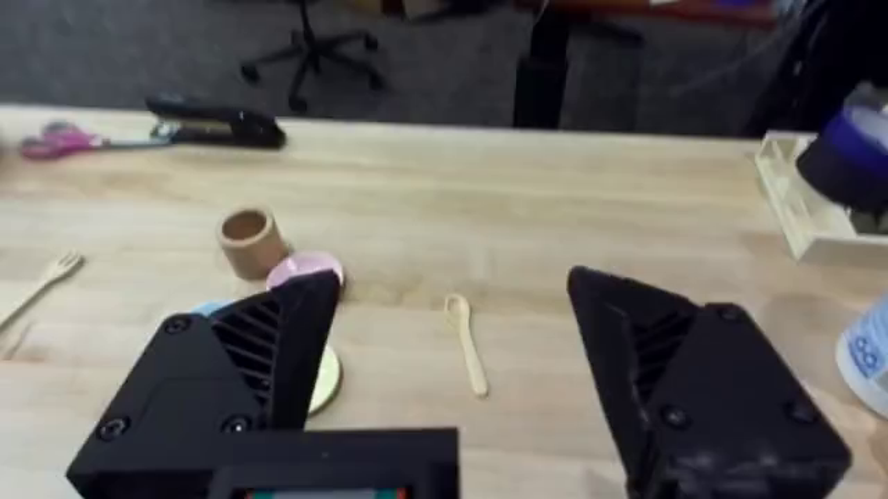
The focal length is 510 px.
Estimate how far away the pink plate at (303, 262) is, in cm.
53.9
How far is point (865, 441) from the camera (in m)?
0.423
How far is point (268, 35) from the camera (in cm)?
274.3
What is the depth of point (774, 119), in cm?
212.5
